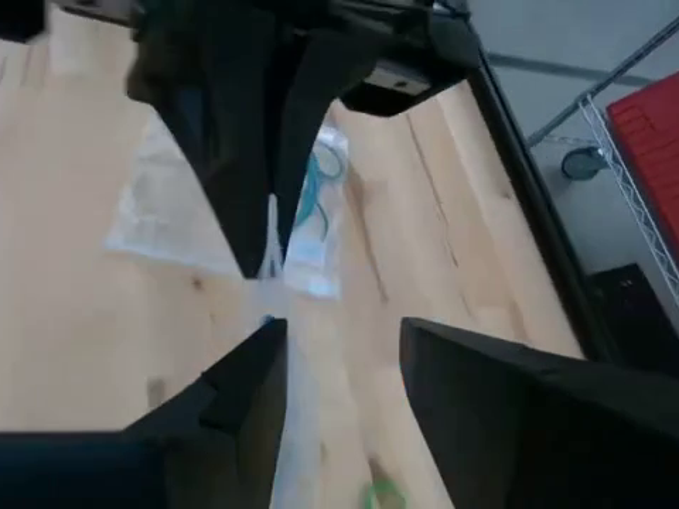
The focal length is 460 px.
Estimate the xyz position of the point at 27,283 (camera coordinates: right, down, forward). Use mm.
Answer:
(-185, 17, 254)

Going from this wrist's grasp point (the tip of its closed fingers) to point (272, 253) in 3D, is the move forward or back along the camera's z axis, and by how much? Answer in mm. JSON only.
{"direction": "forward", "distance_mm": 32}

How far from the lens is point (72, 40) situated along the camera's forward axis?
13.08 inches

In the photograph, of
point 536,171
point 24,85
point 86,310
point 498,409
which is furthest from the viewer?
point 536,171

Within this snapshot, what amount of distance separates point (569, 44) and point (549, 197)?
220.3cm

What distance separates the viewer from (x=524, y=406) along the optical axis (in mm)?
65

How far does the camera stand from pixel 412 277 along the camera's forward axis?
0.373 m

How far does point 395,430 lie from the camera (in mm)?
315

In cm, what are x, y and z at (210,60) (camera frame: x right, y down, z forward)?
(-3.6, -5.4, 12.4)

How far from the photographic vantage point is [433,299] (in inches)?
14.70

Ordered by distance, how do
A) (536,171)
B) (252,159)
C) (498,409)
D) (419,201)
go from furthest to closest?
(536,171)
(419,201)
(252,159)
(498,409)

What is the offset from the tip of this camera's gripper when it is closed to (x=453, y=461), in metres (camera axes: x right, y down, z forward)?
(0.019, 0.017, -0.029)

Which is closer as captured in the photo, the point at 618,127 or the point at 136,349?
the point at 136,349

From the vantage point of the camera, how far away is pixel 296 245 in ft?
1.112

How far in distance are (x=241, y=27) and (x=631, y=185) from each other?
4.320 feet

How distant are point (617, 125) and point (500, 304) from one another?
3.630 feet

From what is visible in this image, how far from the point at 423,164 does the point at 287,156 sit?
30.8cm

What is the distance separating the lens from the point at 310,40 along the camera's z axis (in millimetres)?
137

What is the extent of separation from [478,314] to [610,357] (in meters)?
0.121

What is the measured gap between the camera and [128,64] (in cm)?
34.4

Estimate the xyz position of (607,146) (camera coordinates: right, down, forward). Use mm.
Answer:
(712, -289, 1283)

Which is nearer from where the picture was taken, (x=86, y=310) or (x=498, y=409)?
(x=498, y=409)

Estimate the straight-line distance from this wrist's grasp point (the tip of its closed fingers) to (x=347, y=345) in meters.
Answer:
0.220

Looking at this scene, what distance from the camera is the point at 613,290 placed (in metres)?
0.700

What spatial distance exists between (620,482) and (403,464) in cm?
28.7

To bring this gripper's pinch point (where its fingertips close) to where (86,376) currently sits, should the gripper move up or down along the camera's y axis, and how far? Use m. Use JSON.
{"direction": "down", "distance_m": 0.051}
